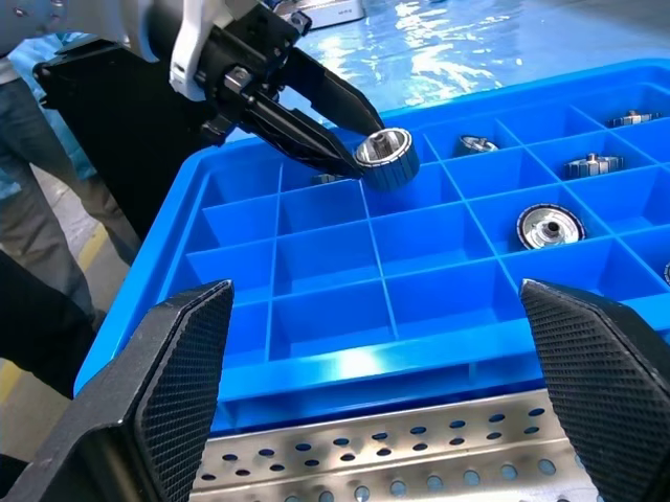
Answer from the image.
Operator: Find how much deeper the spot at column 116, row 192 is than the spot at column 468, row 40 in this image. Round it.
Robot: about 31cm
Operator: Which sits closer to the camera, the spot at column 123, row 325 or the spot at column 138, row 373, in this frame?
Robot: the spot at column 138, row 373
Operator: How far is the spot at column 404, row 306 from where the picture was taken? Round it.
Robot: about 20cm
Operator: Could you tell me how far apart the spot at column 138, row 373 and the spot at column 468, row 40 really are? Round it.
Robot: about 67cm
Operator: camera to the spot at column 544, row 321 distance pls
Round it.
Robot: about 9cm
